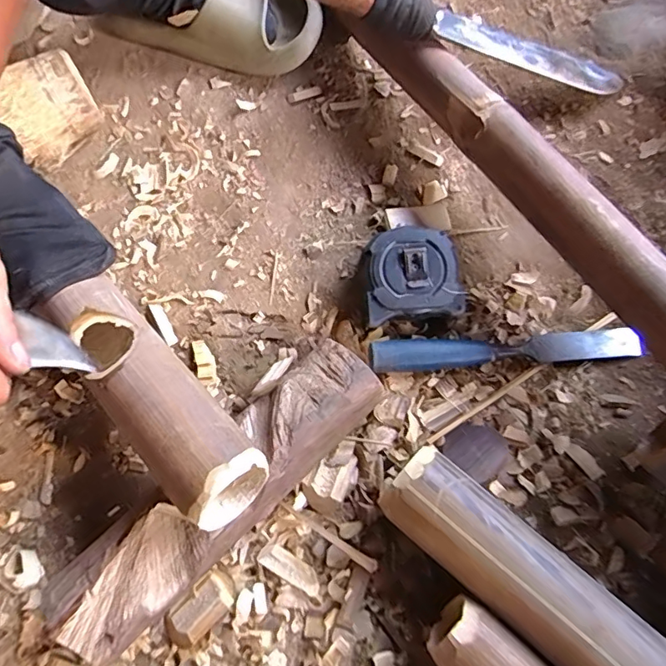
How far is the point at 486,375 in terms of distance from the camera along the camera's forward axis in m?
0.43

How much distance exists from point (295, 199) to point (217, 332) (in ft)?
0.48

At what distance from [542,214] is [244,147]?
0.950 ft

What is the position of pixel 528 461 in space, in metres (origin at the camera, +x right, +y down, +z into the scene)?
(0.157, 0.103, 0.406)

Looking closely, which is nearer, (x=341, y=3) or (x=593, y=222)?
(x=593, y=222)

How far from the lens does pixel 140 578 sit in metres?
0.34

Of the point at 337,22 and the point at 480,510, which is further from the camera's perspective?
the point at 337,22

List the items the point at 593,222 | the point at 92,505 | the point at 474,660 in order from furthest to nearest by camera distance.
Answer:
the point at 92,505
the point at 593,222
the point at 474,660

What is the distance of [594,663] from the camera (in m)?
0.31

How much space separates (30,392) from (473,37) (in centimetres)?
48.3

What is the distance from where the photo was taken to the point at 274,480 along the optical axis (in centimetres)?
36.1

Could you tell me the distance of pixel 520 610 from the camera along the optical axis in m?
0.32

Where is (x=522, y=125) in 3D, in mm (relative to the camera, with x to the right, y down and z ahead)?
(151, -165, 404)

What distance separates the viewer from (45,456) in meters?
0.41

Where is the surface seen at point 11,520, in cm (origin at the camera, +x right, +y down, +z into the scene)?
(-25.1, 14.6, 39.5)

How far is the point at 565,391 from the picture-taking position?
1.399ft

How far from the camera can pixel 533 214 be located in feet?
1.29

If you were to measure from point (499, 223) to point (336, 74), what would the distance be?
0.23 meters

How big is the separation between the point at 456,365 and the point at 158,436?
0.24 m

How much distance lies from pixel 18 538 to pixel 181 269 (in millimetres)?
251

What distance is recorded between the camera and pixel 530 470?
406 mm

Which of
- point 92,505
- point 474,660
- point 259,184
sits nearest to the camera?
point 474,660

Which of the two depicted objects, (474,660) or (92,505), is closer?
(474,660)
